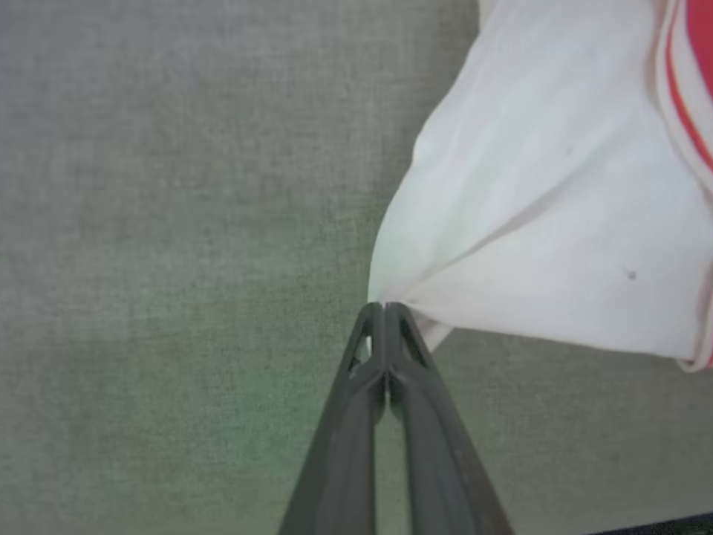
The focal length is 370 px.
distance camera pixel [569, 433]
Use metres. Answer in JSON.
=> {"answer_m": 0.126}
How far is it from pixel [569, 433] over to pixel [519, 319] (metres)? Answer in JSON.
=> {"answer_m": 0.044}
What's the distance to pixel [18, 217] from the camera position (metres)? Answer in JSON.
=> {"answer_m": 0.142}
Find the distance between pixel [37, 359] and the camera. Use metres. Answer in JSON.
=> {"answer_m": 0.141}
